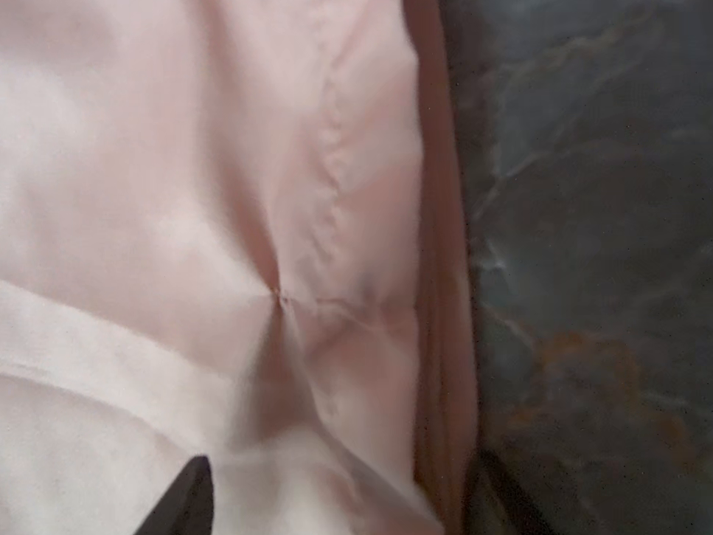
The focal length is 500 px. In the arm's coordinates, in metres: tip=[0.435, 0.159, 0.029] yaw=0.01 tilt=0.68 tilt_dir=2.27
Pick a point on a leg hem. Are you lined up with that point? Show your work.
Leg hem: pixel (409, 161)
Spot straight below the gripper: (343, 472)
Offset right in the image ≈ 0.015 m
Offset up in the image ≈ 0.059 m
Image right, in the arm's axes = (cos(yaw), sin(yaw)) = (cos(0.01), sin(0.01)) = (1.000, 0.010)
Image up, in the arm's axes = (-sin(yaw), cos(yaw)) = (-0.010, 1.000)
Move = offset right × image right + offset up × image up = 0.015 × (1.000, 0.010) + 0.059 × (-0.010, 1.000) = (0.014, 0.059) m
New position = tip + move = (0.435, 0.159) + (0.014, 0.059) = (0.449, 0.218) m
Length of the move = √(0.014² + 0.059²) = 0.061 m
Lined up (within 0.02 m)? 0.061 ≥ 0.02, so no
